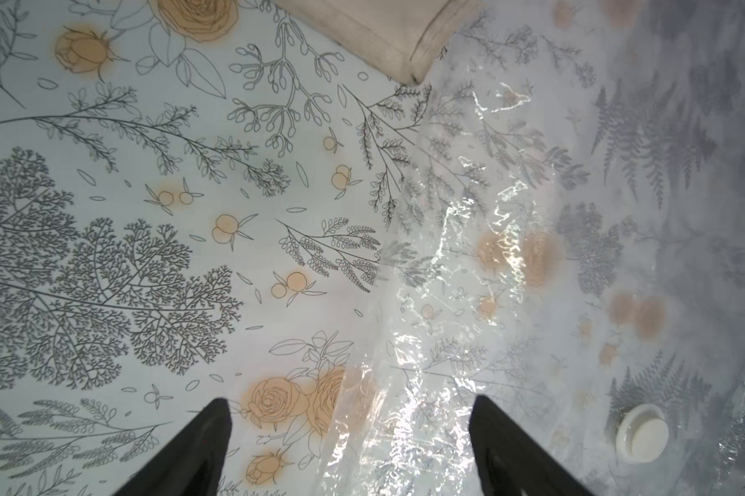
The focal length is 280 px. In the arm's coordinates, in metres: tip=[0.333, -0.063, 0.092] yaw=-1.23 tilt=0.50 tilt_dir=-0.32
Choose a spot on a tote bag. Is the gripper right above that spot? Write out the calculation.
Tote bag: pixel (375, 30)
Spot straight below the gripper: (305, 331)
Gap right in the picture ≈ 0.038 m
Gap up in the picture ≈ 0.156 m
Picture right, in the arm's axes = (cos(yaw), sin(yaw)) = (cos(-1.23), sin(-1.23)) = (0.334, -0.942)
Picture up, in the arm's axes = (-sin(yaw), cos(yaw)) = (0.942, 0.334)
Move = gap right × picture right + gap up × picture up = 0.038 × (0.334, -0.942) + 0.156 × (0.942, 0.334) = (0.160, 0.016) m
New position = tip + move = (0.333, -0.063) + (0.160, 0.016) = (0.493, -0.047) m
Distance to move = √(0.160² + 0.016²) = 0.161 m
Lined up (within 0.02 m)? 0.161 ≥ 0.02, so no
